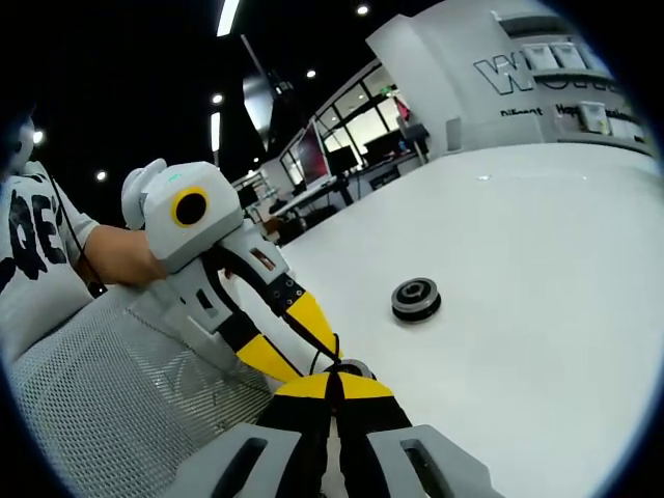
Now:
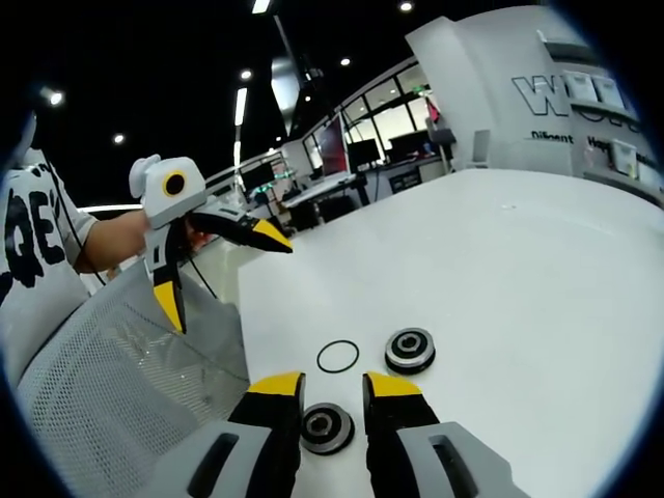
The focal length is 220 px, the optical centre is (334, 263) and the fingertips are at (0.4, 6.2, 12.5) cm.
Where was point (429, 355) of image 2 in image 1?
[434, 298]
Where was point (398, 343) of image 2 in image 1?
[403, 292]
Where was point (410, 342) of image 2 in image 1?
[414, 289]
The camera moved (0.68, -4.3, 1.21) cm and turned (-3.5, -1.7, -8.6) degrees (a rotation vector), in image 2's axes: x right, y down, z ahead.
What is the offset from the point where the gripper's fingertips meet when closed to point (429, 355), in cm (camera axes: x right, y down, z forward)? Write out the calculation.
Same point in image 1: (434, 298)
Lens distortion: too large to triangulate
Depth by eye ≈ 15.3 cm
Right of the camera ≈ 7.5 cm
Down from the camera ≈ 7.3 cm
From the fingertips = (right, down, depth) − fingertips = (7.5, 7.3, 15.3) − (0.4, 6.2, 12.5) = (7.1, 1.1, 2.8) cm
Would the fingertips close on that exact spot? no
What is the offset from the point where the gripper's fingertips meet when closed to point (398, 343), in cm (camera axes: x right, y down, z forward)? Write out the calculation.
Same point in image 1: (403, 292)
Lens distortion: too large to triangulate
Depth by eye ≈ 17.1 cm
Right of the camera ≈ 5.4 cm
Down from the camera ≈ 6.8 cm
From the fingertips = (right, down, depth) − fingertips = (5.4, 6.8, 17.1) − (0.4, 6.2, 12.5) = (5.0, 0.6, 4.6) cm
Would the fingertips close on that exact spot? no
